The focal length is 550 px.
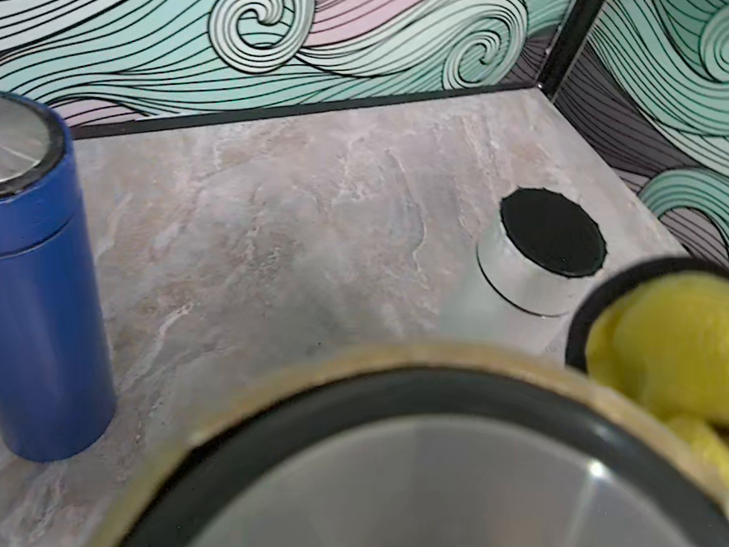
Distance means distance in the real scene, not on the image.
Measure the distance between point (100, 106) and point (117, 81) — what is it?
0.031m

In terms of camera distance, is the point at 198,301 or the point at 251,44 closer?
the point at 198,301

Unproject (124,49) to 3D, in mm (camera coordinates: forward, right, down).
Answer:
(552, -227, -204)

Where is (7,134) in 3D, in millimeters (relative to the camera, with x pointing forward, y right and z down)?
(240, -142, -54)

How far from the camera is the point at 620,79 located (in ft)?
2.462

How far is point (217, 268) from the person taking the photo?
1.646 feet

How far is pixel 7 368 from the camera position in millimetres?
304

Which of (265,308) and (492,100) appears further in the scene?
(492,100)

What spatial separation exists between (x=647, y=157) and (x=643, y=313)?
2.212 feet

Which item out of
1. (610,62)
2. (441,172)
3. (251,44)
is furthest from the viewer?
(610,62)

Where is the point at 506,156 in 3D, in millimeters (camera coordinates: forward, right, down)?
(698, 187, -144)

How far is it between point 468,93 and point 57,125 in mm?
644

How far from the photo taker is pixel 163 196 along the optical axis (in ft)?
1.753

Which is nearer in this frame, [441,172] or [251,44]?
[251,44]

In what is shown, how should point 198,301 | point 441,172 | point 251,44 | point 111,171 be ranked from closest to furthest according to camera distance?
point 198,301 < point 111,171 < point 251,44 < point 441,172

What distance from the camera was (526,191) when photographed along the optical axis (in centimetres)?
29.0

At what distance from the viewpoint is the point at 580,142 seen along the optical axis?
0.762 m

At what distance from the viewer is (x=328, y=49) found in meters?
0.649

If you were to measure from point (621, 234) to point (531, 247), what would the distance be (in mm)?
461

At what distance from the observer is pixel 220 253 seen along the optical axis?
51.1 centimetres

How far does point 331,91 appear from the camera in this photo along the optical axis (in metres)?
0.701

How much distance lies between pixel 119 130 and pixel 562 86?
2.080 ft

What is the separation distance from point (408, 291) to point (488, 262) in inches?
9.79
